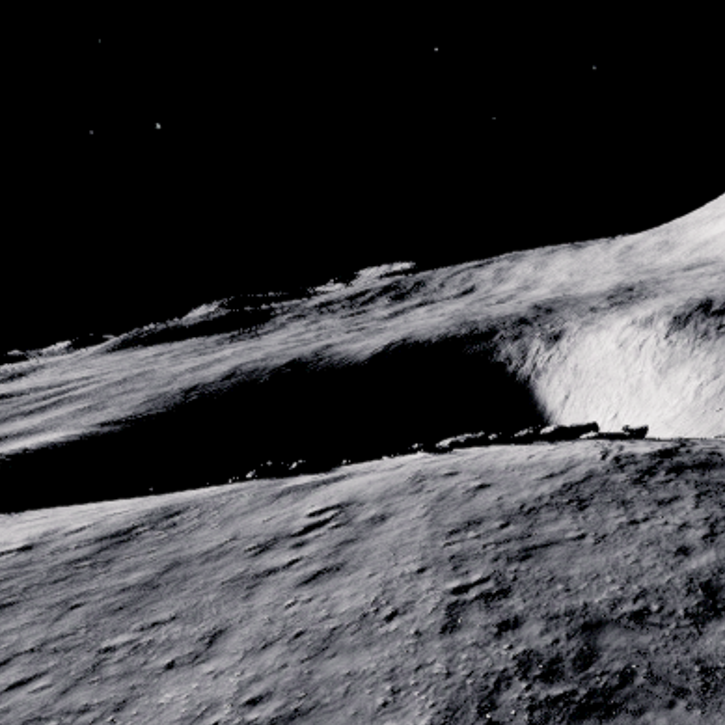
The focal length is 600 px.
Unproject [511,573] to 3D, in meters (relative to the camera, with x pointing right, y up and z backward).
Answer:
(2.71, -3.82, -11.44)

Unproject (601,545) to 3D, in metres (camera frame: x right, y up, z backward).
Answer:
(4.60, -3.49, -12.09)

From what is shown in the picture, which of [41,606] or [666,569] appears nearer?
[666,569]

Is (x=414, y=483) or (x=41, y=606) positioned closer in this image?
(x=41, y=606)

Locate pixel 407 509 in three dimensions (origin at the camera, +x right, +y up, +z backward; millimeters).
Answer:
(1083, -3604, -15258)

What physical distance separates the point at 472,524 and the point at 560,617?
398 cm

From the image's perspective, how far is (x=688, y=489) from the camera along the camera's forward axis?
14.3 metres

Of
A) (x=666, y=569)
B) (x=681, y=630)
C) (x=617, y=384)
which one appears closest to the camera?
(x=681, y=630)

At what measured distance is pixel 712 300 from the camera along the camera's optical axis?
8039 centimetres

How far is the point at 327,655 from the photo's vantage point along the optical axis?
9760mm

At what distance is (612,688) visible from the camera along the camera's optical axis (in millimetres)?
8295

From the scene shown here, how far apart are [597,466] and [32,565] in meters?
15.3

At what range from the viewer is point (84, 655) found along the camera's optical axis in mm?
11036

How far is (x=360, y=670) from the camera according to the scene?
927cm

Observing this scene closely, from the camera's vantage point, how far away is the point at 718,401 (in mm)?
61142

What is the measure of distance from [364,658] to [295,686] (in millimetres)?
1102

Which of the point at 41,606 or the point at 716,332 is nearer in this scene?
the point at 41,606

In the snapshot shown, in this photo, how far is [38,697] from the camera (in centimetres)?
997

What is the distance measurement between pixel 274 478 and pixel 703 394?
5639cm

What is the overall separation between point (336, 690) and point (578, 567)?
5.03 m

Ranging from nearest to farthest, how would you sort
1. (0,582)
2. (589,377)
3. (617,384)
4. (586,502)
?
(586,502) < (0,582) < (617,384) < (589,377)

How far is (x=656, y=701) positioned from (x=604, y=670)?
76cm

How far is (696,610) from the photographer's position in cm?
973
